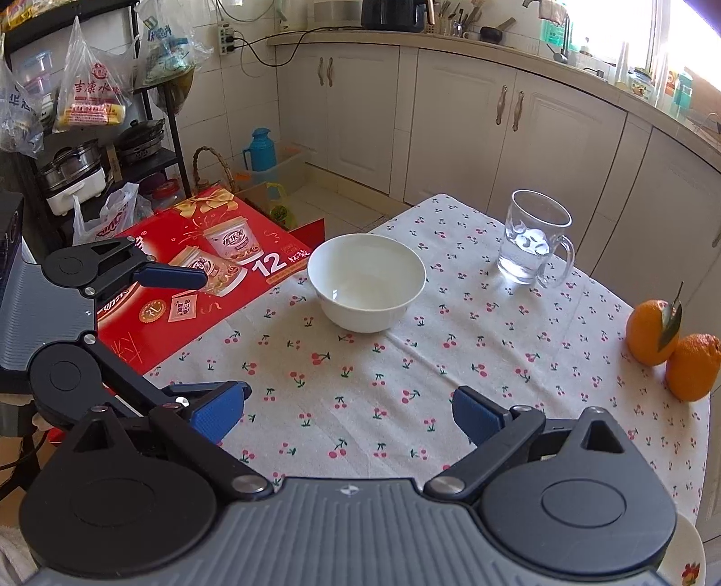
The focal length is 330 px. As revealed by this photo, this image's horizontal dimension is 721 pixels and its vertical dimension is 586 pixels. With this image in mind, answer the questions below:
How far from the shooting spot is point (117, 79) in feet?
2.211

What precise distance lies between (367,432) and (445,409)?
0.071 metres

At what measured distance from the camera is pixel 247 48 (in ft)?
3.998

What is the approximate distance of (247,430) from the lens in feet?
0.835

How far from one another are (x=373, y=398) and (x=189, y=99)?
1617 millimetres

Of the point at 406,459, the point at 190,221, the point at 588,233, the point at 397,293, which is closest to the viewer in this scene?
the point at 406,459

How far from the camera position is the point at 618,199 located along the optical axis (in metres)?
0.748

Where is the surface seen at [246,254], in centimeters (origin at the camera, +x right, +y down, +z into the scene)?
(-14.4, -7.7, 45.4)

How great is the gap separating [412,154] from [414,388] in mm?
1196

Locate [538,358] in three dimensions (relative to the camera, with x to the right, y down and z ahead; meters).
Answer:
(0.198, 0.051, 0.310)

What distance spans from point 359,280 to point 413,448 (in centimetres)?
18.7

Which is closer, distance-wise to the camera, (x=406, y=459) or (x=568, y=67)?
(x=406, y=459)

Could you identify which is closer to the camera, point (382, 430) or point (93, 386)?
point (93, 386)

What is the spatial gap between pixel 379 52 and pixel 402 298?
3.987 ft

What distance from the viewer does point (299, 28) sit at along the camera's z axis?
3.984 feet

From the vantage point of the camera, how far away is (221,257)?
45.0 centimetres

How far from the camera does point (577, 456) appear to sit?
0.058m

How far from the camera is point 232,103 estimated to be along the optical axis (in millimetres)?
1388

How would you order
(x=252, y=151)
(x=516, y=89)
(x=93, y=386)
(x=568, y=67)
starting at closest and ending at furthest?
(x=93, y=386) → (x=568, y=67) → (x=516, y=89) → (x=252, y=151)

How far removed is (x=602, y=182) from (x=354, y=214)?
108.5 cm

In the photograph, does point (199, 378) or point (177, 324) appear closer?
point (199, 378)

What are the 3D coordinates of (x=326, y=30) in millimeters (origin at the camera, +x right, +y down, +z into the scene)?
(-96, -1228, 1097)

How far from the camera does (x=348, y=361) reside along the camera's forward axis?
30.2cm
